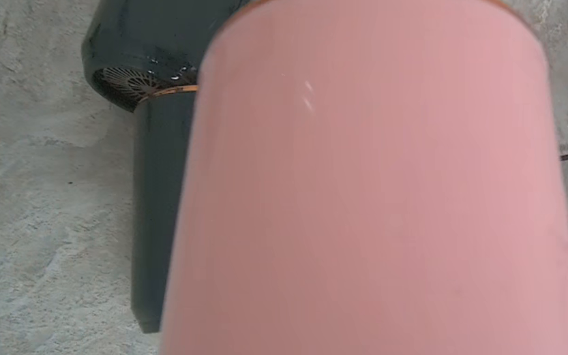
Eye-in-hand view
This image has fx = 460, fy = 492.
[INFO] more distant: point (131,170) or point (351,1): point (131,170)
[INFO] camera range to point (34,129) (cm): 28.5
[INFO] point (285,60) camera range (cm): 7.6
